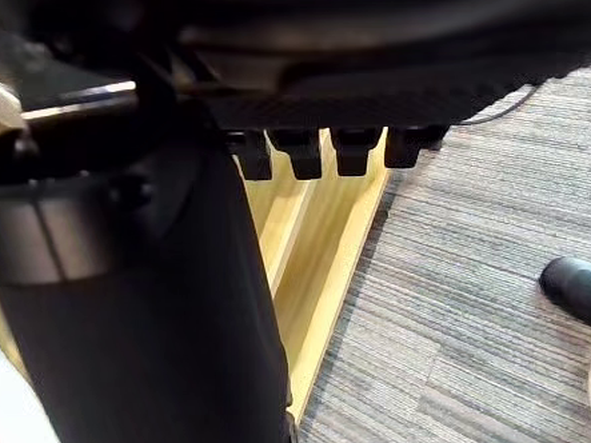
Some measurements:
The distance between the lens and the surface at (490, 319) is 535 millimetres.
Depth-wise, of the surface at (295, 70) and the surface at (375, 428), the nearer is the surface at (295, 70).
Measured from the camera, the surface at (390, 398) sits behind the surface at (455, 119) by 506 millimetres.
